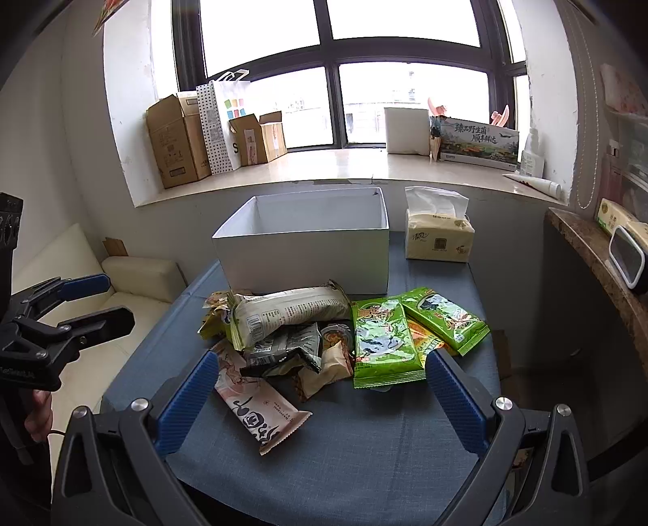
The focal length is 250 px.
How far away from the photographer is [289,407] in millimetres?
243

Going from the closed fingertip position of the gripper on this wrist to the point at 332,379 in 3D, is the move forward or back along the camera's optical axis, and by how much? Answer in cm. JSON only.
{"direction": "forward", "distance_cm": 14.3}

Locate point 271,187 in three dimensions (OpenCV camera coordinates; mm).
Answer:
(-124, -241, 611)

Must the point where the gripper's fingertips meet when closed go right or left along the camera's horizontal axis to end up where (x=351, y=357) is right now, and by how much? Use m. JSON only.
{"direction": "right", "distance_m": 0.037}

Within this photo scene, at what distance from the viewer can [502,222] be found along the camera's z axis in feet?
1.585

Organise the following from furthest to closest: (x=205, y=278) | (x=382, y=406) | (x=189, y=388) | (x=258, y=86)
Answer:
(x=258, y=86) > (x=205, y=278) > (x=382, y=406) > (x=189, y=388)

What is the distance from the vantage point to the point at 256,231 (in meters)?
0.567

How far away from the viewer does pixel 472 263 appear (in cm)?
57.4

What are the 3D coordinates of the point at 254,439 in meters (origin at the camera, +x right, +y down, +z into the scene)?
(-0.075, 0.183, 0.237)

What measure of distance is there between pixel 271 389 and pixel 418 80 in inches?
46.27

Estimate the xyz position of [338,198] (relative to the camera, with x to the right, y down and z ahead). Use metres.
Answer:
(0.042, -0.178, 0.524)

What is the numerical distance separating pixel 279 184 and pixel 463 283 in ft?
1.596

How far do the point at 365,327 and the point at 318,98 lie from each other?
3.473 ft

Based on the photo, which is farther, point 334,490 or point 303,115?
point 303,115

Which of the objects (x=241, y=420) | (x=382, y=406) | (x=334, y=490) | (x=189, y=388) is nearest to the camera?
(x=189, y=388)

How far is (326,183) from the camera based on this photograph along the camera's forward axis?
0.570 m

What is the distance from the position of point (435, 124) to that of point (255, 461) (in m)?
0.974

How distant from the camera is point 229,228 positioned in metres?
0.447

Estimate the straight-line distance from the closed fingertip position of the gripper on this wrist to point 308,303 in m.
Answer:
0.184

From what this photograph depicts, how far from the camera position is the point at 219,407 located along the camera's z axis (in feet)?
0.895

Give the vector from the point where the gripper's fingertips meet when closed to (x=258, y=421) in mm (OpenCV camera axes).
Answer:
(-67, 117, 105)

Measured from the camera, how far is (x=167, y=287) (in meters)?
0.874

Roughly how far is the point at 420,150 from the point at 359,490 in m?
0.948

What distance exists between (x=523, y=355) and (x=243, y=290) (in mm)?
1026

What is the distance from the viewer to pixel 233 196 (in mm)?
654

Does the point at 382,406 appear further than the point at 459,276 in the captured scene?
No
